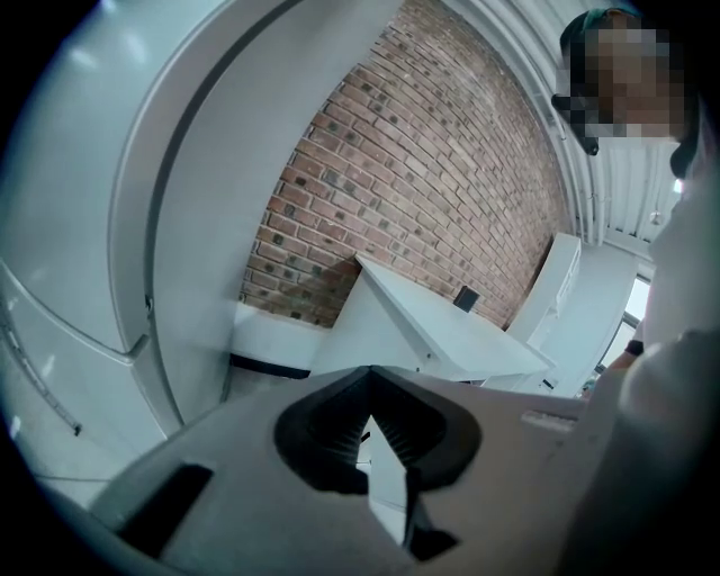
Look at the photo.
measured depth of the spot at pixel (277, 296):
68.8 centimetres
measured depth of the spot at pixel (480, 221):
85.5 centimetres
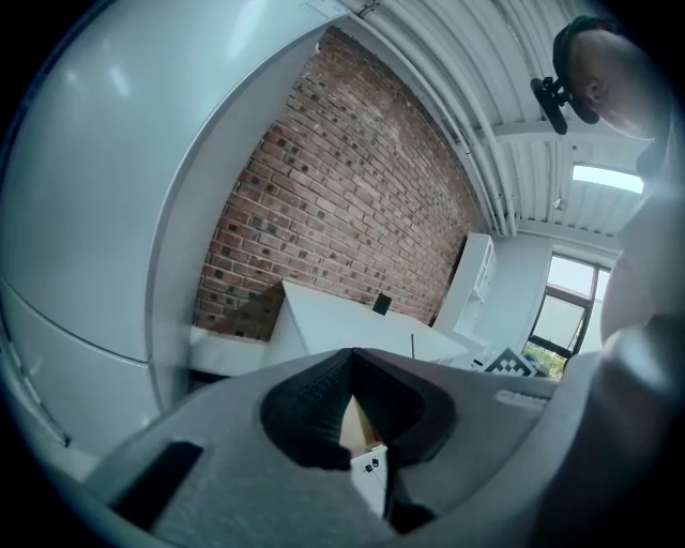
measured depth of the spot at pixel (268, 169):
65.6 centimetres
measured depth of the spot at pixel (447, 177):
134.2 centimetres
